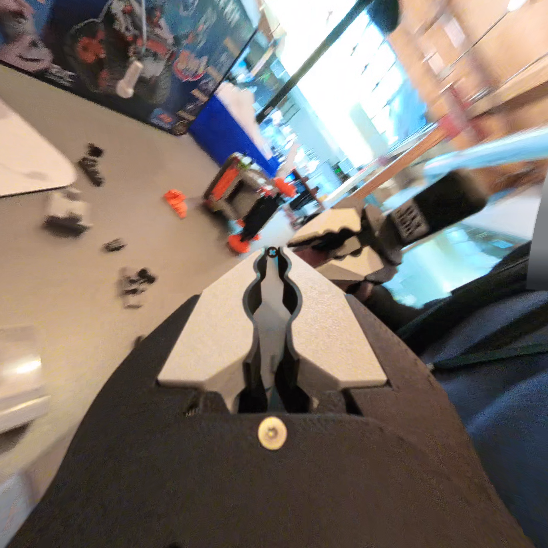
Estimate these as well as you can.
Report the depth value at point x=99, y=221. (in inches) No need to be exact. 8 in, roughly.
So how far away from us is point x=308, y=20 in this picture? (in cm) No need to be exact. 379 cm.
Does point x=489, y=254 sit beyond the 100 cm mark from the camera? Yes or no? yes
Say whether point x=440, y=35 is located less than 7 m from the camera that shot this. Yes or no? yes
